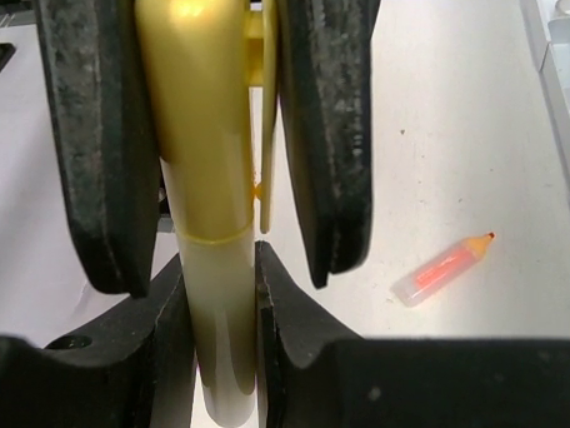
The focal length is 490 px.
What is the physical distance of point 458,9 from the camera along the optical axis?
2.113 feet

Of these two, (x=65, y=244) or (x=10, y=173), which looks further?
(x=10, y=173)

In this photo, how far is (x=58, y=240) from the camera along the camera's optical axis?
566 millimetres

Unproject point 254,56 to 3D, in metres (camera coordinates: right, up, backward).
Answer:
(-0.004, 0.022, -0.067)

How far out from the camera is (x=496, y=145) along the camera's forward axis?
0.515 meters

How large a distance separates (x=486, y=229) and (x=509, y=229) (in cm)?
1.9

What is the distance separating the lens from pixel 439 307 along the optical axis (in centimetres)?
43.6

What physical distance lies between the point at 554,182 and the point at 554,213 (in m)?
0.036

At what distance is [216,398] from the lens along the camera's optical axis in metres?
0.126

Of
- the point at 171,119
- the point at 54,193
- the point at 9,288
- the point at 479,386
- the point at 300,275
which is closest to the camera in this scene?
the point at 479,386

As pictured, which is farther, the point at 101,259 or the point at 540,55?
the point at 540,55

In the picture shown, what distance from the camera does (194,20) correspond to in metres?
0.059

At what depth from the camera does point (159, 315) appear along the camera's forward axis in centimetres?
8.7

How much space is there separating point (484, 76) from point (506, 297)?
0.269m

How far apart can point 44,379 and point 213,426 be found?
417 mm

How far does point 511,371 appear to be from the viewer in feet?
0.114

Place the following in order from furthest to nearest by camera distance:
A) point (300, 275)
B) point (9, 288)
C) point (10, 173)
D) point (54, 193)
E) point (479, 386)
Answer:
point (10, 173)
point (54, 193)
point (9, 288)
point (300, 275)
point (479, 386)

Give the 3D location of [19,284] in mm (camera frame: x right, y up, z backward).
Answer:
(-304, -81, -542)

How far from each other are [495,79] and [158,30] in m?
0.580

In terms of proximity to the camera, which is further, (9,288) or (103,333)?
(9,288)

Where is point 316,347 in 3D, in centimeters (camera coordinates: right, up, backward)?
(0.5, -2.0, -7.3)

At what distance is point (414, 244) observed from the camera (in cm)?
47.3

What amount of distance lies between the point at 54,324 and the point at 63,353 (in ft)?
1.631
